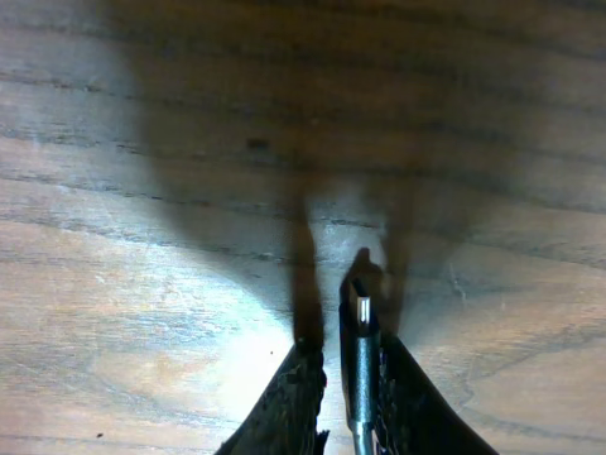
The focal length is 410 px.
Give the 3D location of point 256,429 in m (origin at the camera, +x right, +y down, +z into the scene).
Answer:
(-0.007, 0.031, 0.063)

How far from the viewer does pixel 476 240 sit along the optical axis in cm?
7.2

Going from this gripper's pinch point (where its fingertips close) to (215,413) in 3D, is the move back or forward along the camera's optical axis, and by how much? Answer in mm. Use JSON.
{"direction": "forward", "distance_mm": 20}

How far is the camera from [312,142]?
0.200 ft

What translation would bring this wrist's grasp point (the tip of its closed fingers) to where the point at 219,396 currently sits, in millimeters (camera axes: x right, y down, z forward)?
(-29, 9, 13)

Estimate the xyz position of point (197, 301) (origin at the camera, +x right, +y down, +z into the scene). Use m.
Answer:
(-0.021, 0.015, 0.084)

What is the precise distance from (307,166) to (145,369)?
6.9 centimetres

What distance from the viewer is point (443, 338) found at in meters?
0.090

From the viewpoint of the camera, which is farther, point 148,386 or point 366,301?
point 148,386

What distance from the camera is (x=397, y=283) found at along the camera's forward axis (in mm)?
79

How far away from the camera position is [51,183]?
0.067 meters

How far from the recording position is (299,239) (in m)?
0.073

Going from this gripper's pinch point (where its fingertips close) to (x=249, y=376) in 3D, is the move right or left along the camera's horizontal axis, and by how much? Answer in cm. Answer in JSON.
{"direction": "left", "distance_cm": 2.0}

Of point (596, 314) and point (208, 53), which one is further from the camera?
point (596, 314)

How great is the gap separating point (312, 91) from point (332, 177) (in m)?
0.014

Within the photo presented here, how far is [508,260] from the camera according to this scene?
7.5 centimetres

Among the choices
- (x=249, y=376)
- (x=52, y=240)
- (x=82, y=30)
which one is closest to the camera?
(x=82, y=30)

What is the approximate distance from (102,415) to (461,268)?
0.337 feet

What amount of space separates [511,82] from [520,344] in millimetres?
64

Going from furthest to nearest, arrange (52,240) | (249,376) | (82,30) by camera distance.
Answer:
(249,376) > (52,240) > (82,30)

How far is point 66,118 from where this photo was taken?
0.060 meters

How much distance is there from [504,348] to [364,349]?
0.036 m

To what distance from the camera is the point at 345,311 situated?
8.4 cm

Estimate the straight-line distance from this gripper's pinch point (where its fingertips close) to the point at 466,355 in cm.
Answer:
3.2

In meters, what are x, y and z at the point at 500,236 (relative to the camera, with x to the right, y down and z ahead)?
(0.036, 0.002, 0.071)

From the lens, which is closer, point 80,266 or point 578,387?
point 80,266
